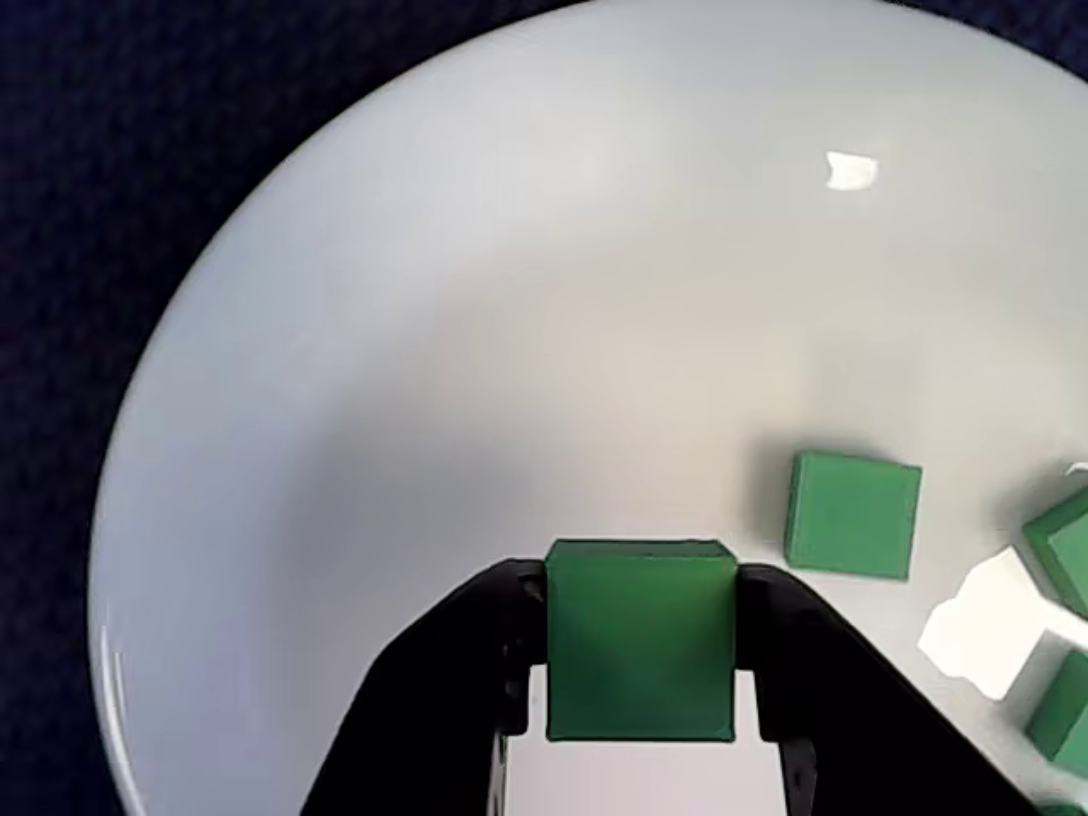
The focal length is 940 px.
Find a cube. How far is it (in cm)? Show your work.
Position in the image: (852, 505)
Endpoints: (845, 572), (859, 457)
Size in pixels = sqrt((859 - 845)^2 + (572 - 457)^2) = 116 px
Physical size: about 2.2 cm
Depth = focal length * physical size / size in pixels = 940 * 2.2 / 116 = 17.8 cm
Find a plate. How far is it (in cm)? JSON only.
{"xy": [629, 254], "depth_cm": 18.1}
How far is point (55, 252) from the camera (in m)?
0.18
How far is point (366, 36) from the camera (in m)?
0.17
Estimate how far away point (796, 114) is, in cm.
16.6
